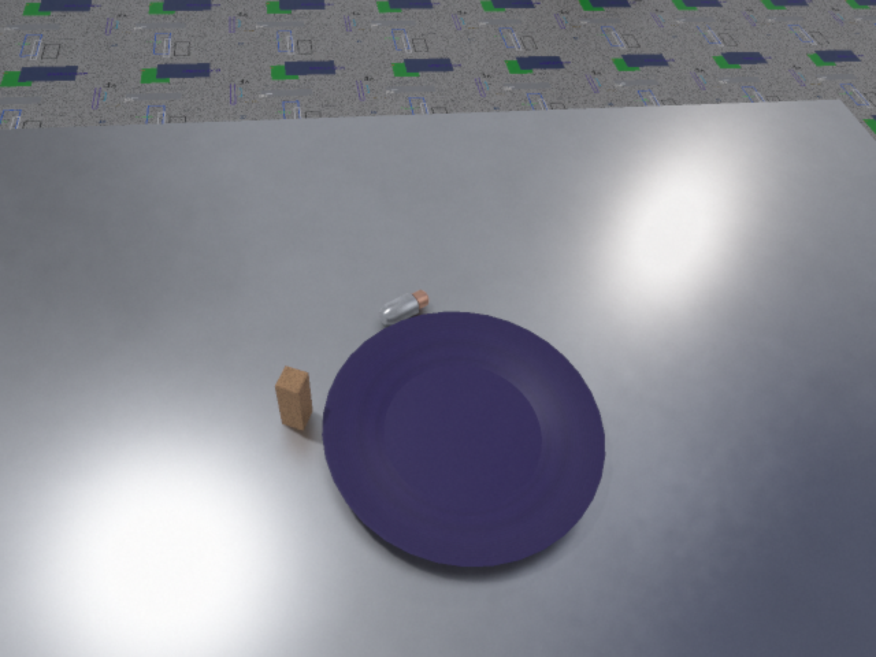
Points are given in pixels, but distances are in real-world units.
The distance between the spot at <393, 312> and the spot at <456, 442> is 12.5 centimeters.
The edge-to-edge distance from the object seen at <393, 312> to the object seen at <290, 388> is 9.9 centimeters.
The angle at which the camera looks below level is 53 deg.
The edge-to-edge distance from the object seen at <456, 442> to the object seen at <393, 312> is 0.7 centimeters.
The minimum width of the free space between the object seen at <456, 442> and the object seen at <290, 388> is 1.1 centimeters.
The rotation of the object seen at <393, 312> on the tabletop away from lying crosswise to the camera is 36 deg.
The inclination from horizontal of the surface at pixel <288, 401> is 90 deg.
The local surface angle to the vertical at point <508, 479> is 90 deg.
